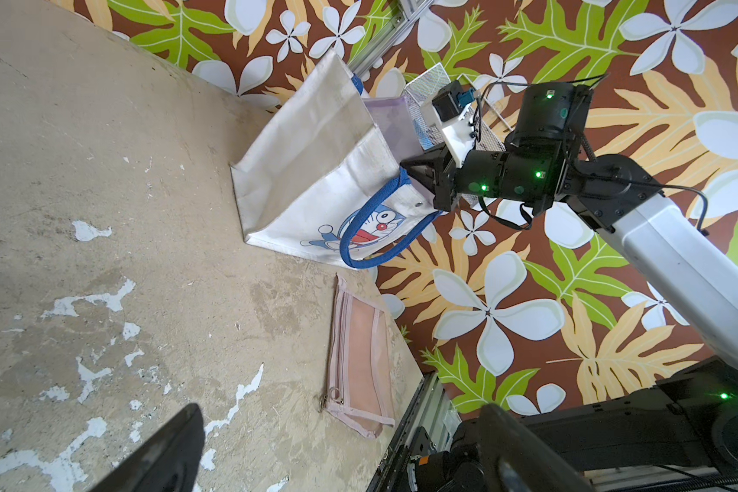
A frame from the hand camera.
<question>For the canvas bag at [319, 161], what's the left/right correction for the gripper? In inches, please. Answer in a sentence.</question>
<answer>Lining my fingers up with the canvas bag at [319, 161] takes a sideways move of 1.2 in to the left.</answer>
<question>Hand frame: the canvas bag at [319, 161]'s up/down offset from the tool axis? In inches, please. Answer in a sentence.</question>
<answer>In the tool frame, the up-or-down offset from the tool line to the canvas bag at [319, 161] is 0.7 in up.</answer>
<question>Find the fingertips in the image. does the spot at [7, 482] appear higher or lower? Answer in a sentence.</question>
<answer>The spot at [7, 482] is lower in the image.</answer>
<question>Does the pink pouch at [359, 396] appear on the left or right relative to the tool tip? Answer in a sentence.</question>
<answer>Horizontally, the pink pouch is offset from the gripper to the right.</answer>
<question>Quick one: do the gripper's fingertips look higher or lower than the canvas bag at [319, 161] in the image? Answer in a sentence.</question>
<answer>In the image, the gripper's fingertips appear lower than the canvas bag at [319, 161].</answer>
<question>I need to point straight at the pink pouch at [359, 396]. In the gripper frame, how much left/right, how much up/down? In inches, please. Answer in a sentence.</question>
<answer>The sideways and vertical offset from the gripper's axis to the pink pouch at [359, 396] is 1.0 in to the right and 10.7 in down.</answer>
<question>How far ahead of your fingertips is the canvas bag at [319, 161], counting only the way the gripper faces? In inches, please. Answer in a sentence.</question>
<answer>In the pointing direction, the distance still to close between the jaws and the canvas bag at [319, 161] is 13.5 in.</answer>
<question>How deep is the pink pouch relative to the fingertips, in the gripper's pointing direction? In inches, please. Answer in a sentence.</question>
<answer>The gripper's remaining advance to be level with the pink pouch is 9.1 in.</answer>
